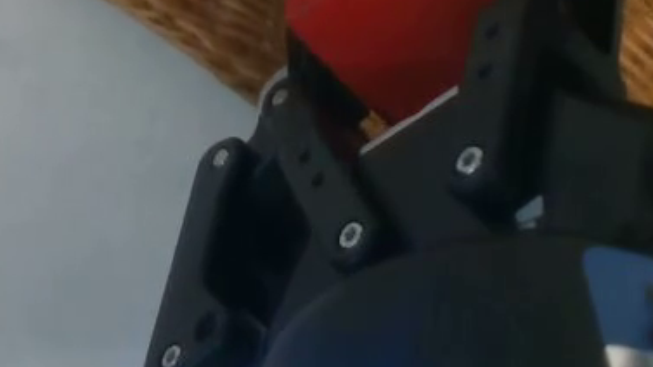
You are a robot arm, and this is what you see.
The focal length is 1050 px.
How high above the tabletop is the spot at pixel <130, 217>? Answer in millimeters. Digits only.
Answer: 0
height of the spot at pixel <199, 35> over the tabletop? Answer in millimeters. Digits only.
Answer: 64
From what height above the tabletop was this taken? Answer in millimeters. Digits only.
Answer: 329
